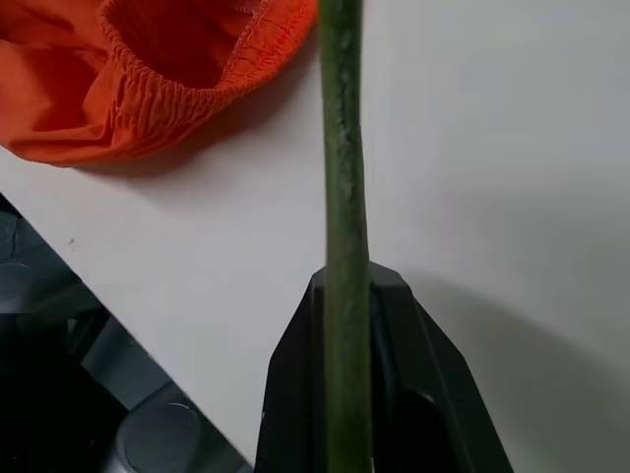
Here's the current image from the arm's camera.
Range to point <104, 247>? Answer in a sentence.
I'd estimate 18.2 cm.
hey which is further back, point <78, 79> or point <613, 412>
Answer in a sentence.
Point <78, 79>, it's more distant.
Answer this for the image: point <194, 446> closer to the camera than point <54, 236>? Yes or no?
No.
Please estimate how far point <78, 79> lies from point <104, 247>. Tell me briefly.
Roughly 7.8 cm.
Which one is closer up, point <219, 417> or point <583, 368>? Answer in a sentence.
Point <583, 368> is closer to the camera.
